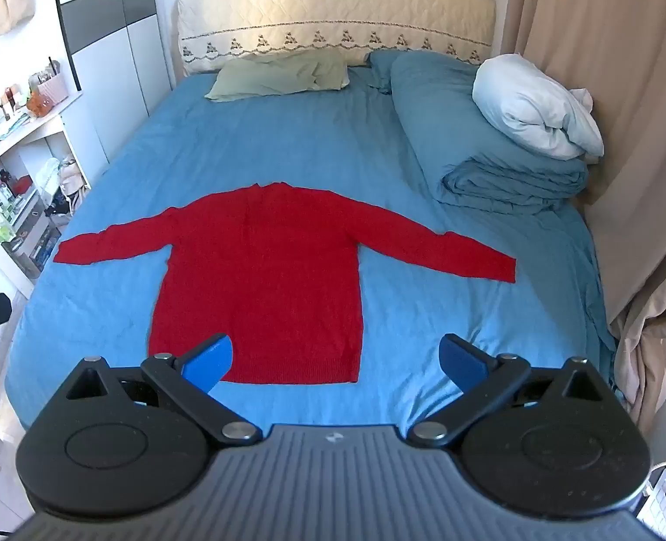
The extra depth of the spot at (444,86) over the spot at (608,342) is 39 centimetres.
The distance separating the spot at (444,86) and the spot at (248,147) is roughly 76 centimetres.
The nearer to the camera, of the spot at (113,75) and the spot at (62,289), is the spot at (62,289).
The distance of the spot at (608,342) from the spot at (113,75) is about 214 centimetres.
